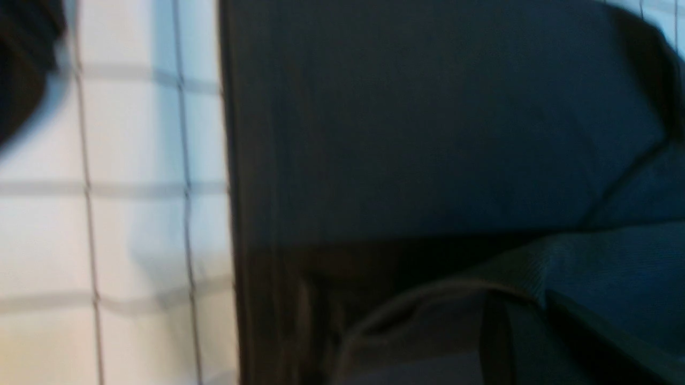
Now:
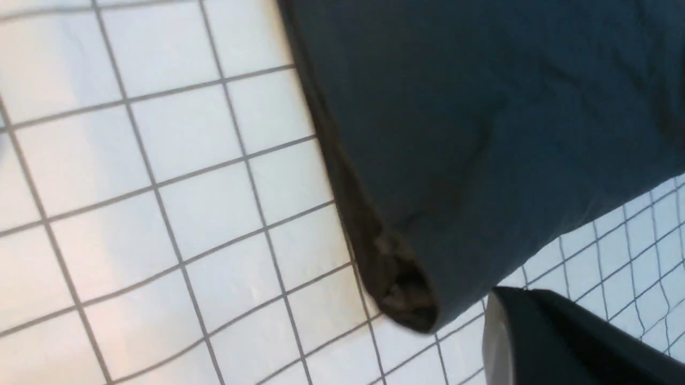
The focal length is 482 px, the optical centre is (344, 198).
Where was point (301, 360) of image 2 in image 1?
out of view
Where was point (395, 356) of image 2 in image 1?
out of view
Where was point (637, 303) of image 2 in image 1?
out of view
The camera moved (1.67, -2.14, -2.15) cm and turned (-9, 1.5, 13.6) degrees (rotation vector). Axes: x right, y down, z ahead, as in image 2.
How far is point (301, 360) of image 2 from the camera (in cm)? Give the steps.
Same point in image 1: out of view, so can't triangulate
Depth ≈ 27.1 cm
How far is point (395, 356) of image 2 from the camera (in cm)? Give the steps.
Same point in image 1: out of view, so can't triangulate
Depth ≈ 30.6 cm
